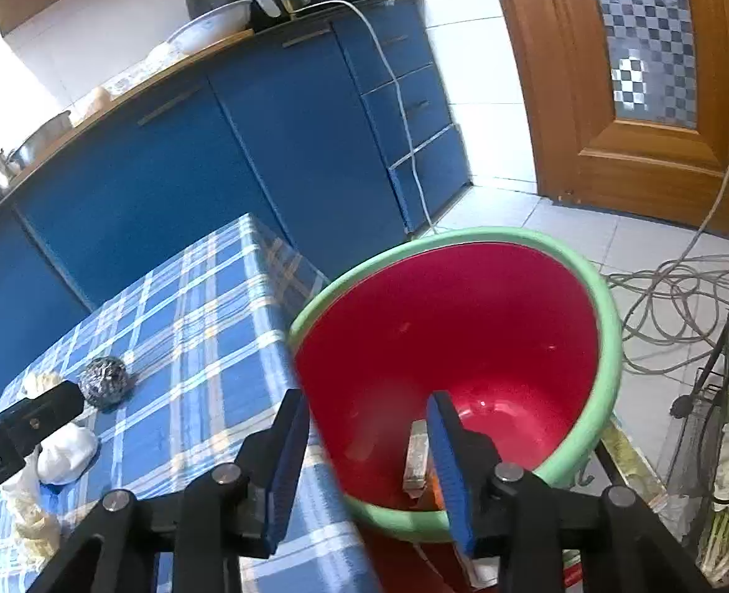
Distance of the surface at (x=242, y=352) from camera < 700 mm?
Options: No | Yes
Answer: Yes
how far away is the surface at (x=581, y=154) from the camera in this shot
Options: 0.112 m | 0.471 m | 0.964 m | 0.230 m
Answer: 0.964 m
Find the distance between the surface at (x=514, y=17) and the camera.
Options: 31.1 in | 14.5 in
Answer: 31.1 in
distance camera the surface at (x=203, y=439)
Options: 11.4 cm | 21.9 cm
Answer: 21.9 cm
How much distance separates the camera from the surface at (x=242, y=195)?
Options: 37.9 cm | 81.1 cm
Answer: 81.1 cm
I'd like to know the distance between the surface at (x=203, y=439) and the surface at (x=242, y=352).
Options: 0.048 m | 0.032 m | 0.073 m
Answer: 0.073 m
